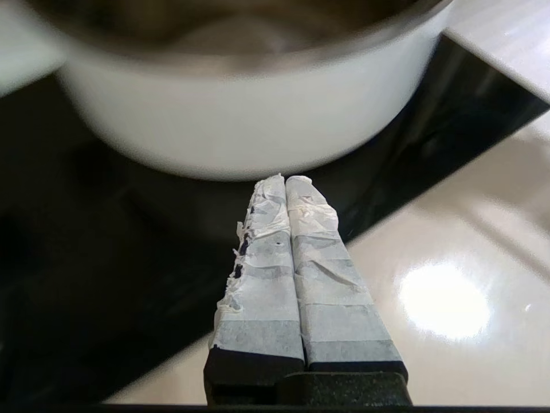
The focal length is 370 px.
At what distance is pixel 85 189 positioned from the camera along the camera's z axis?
28.3 cm

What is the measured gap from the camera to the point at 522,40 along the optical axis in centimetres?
38.1

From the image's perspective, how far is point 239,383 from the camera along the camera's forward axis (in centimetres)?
6.9

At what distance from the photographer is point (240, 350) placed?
0.075 meters

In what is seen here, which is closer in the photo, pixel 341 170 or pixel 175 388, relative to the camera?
pixel 175 388

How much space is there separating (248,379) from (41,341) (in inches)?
8.64

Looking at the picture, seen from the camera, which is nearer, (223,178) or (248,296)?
(248,296)

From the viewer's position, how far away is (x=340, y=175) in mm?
297

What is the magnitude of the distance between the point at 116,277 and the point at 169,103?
123 mm

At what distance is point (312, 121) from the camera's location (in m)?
0.247

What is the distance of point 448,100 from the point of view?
338 mm

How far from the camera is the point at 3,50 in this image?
21.7cm

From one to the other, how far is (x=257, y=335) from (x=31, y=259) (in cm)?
24.3

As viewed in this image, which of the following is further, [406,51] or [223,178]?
[223,178]

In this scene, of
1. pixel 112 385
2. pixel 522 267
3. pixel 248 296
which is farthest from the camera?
pixel 522 267

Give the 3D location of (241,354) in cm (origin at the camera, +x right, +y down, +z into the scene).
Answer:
(-0.7, 3.0, 7.5)

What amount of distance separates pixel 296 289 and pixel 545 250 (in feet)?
0.829

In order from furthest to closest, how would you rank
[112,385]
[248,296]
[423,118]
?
[423,118] → [112,385] → [248,296]

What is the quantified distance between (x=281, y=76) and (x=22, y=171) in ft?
0.747

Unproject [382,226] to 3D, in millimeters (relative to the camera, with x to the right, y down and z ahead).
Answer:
(77, 14, 274)

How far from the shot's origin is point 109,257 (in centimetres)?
25.7

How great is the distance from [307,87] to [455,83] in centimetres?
20.0

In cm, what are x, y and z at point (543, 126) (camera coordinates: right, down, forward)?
(22.3, -6.7, 32.2)
